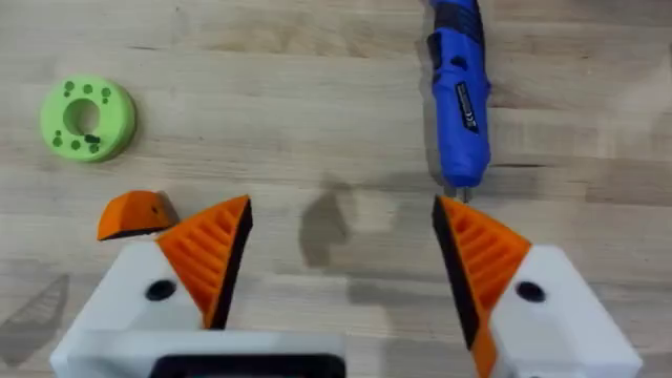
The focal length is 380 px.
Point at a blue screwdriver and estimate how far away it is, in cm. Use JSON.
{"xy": [456, 42], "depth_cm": 36.0}
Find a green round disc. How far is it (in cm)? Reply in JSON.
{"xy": [82, 90], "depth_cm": 38.4}
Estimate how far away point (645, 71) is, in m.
0.391
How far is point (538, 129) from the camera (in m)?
0.391
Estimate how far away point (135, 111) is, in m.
0.401
